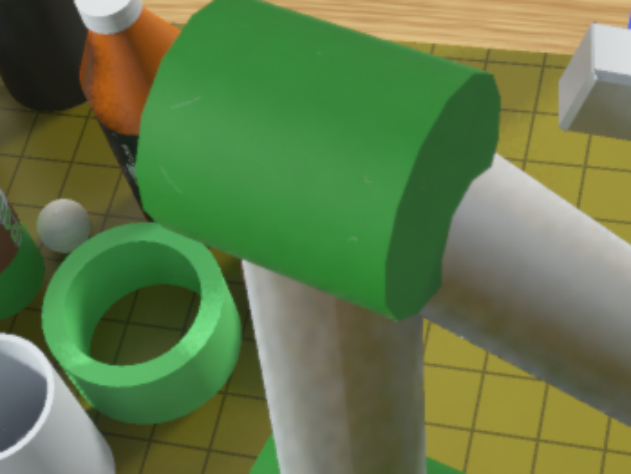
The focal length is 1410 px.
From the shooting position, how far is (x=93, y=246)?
2.534 ft

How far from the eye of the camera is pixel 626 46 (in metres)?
0.591

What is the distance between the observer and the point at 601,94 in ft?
1.939

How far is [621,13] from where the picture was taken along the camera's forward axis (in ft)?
5.367

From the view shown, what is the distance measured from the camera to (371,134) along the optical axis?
0.341m

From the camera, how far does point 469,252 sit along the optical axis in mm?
388

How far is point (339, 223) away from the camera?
0.346m
